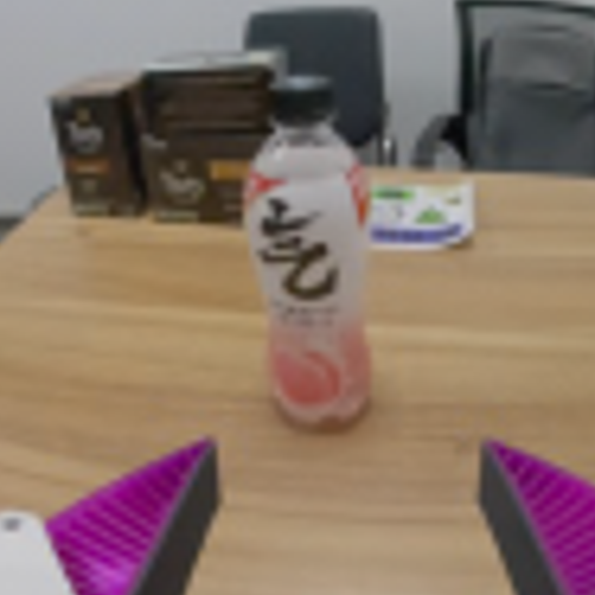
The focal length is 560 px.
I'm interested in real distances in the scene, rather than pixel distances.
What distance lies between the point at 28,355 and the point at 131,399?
11.6cm

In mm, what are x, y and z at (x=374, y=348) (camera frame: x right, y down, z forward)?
(56, 38, 411)

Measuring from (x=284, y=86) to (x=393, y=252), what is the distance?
0.964 feet

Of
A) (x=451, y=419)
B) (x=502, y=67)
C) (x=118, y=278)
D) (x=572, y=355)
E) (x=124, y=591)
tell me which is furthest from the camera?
(x=502, y=67)

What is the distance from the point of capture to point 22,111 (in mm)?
1886

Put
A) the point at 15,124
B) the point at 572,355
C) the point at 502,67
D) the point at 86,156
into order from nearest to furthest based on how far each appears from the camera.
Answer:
the point at 572,355
the point at 86,156
the point at 502,67
the point at 15,124

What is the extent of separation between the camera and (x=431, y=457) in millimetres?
324

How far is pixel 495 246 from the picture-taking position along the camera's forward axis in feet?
1.676

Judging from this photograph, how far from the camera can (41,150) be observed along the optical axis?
1.969 meters

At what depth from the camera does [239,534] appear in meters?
0.292

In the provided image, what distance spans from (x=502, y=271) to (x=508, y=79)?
0.807m

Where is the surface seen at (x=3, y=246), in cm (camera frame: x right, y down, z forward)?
(-34.6, -5.1, 58.9)

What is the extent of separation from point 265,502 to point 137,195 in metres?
0.398

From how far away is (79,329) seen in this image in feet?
1.485

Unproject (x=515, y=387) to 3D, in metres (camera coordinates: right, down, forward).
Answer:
(0.148, 0.064, 0.363)

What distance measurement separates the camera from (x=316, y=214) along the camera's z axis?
0.848 feet

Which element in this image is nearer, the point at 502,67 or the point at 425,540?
the point at 425,540

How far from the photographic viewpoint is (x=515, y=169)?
112.7cm

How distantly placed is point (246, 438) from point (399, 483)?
3.96 inches

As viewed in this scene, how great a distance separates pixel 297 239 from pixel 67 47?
1.872 meters

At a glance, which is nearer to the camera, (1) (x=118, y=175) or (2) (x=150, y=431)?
(2) (x=150, y=431)

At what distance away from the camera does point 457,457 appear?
0.322 m

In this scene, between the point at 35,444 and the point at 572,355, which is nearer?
the point at 35,444
